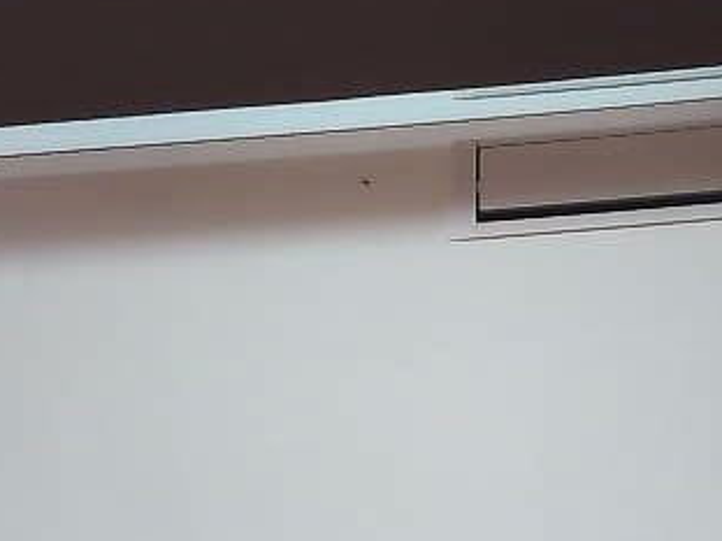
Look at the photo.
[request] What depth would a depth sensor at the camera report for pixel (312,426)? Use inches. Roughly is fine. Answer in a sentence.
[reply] Its depth is about 15 inches.
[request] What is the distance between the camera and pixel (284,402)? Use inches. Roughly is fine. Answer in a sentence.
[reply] That's 15 inches.
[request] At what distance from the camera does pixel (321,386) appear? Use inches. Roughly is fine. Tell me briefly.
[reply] About 16 inches from the camera.
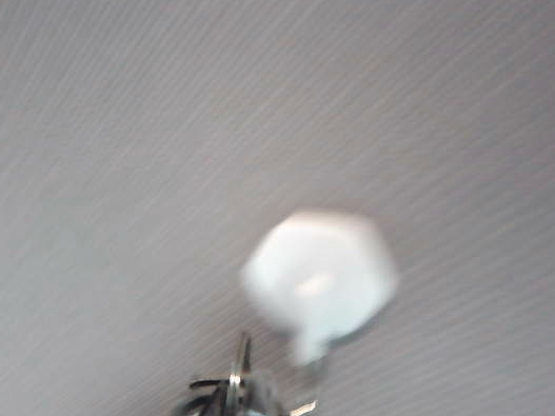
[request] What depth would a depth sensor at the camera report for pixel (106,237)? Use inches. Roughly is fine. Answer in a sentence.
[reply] Its depth is about 5 inches.
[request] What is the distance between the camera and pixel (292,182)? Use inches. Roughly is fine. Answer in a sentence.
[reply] That's 4 inches.
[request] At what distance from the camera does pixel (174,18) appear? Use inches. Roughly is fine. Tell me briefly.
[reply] About 4 inches from the camera.
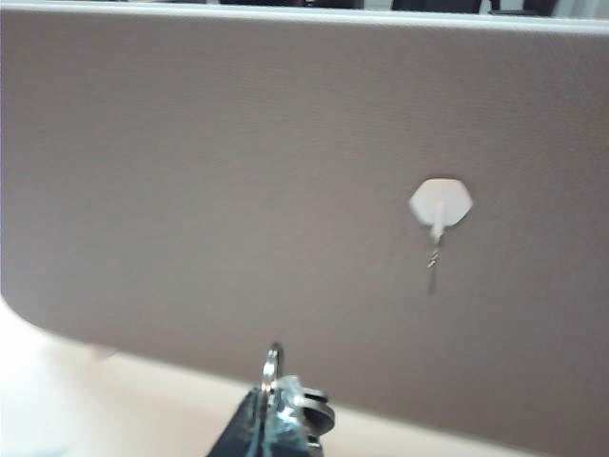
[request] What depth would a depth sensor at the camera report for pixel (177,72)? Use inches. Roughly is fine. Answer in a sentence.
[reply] Its depth is about 10 inches.
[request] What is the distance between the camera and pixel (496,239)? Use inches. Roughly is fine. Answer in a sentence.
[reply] That's 10 inches.
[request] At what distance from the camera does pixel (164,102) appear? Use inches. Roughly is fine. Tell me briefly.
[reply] About 10 inches from the camera.
